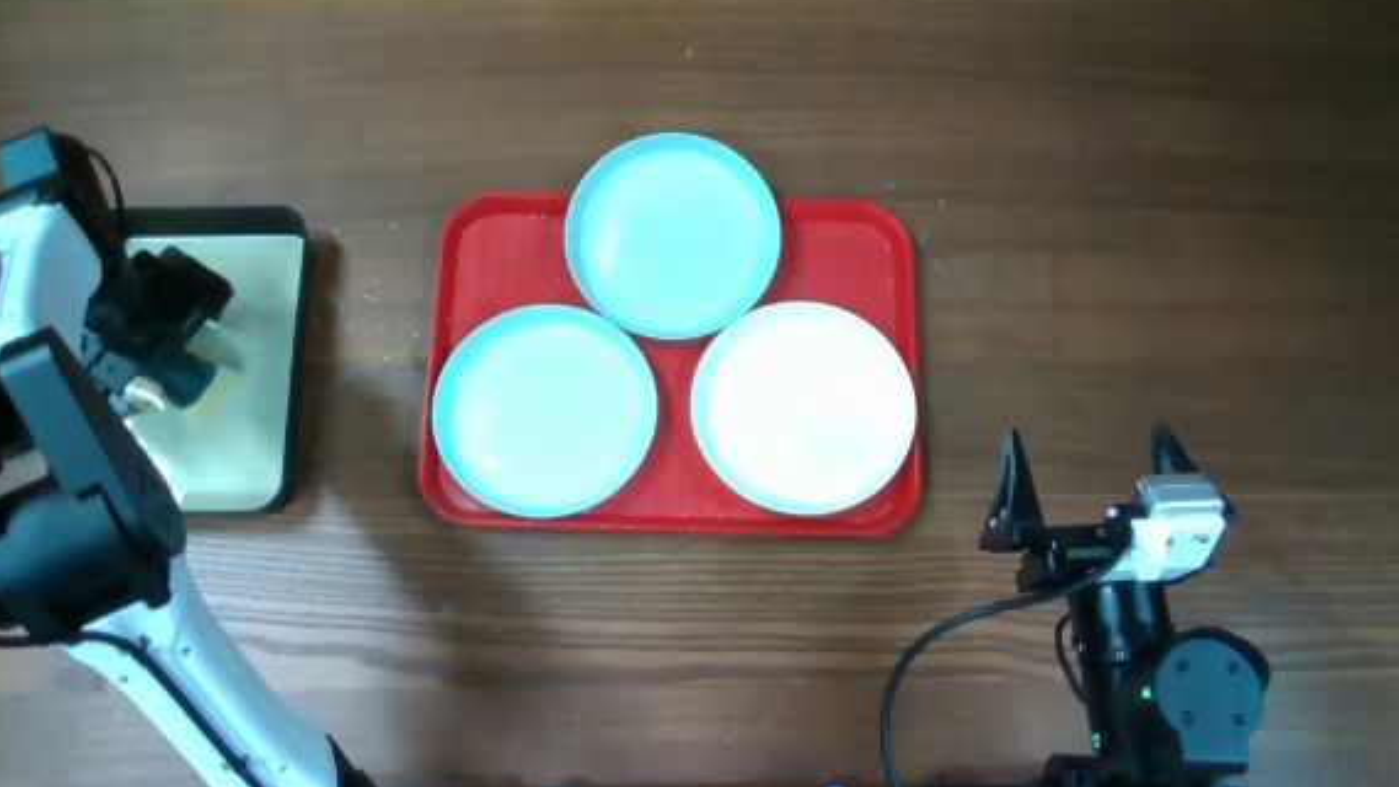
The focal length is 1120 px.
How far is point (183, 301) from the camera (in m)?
0.860
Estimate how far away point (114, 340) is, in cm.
81.3
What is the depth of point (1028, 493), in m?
0.700
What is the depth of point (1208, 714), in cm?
58.2
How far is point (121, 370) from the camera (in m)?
0.841
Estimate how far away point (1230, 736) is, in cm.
57.8
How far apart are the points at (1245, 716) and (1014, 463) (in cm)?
20.3
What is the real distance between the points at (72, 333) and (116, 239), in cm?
14.0
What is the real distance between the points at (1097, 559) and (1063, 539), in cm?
2.3
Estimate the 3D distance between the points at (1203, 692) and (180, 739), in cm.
54.5
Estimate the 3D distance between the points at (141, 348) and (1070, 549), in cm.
66.8
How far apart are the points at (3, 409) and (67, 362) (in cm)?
5.1
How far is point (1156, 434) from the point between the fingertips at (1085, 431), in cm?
4.8
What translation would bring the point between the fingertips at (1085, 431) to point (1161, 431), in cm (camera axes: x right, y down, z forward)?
4.8, 0.0, -0.7
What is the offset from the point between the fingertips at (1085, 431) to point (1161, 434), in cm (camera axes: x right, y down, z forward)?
4.8, 0.2, -0.7
